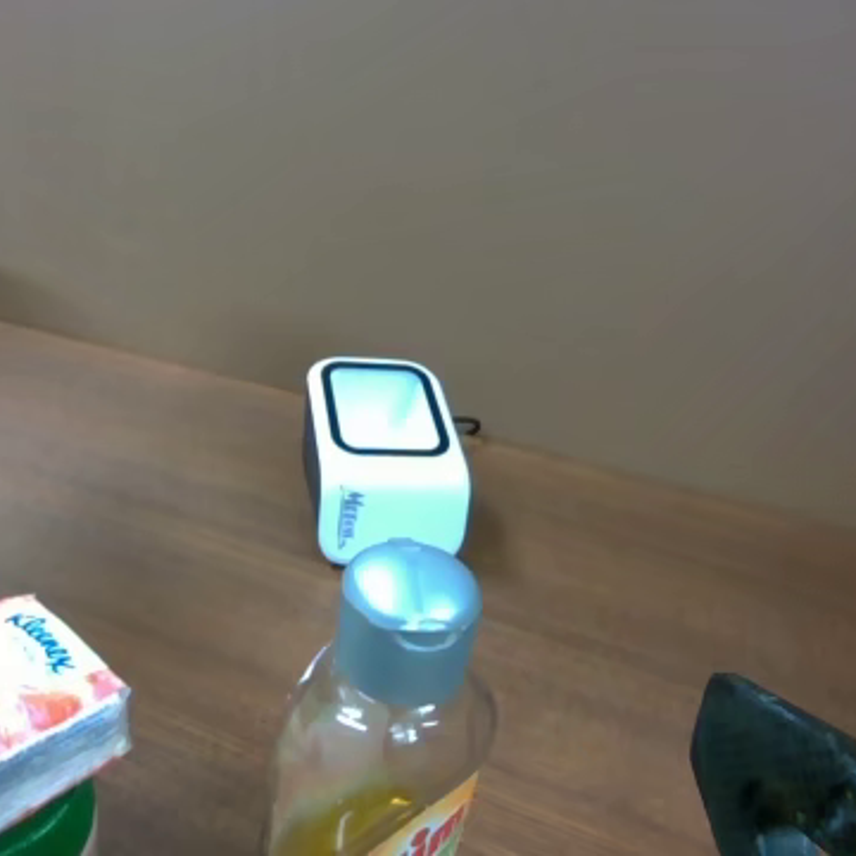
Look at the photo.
Would you need to subtract from the red-and-white packet at (36, 693)'s x-coordinate to reach the centre's x? no
A horizontal line sweeps up the photo from the bottom edge. Which of the white box-shaped barcode scanner or the silver cap at (412, 602) does it touch first? the silver cap
Would the silver cap at (412, 602) need a longer hook than the white box-shaped barcode scanner to pull it in to the camera? no
From the camera's view, which way should the gripper move to reach the red-and-white packet at (36, 693): right or left? left
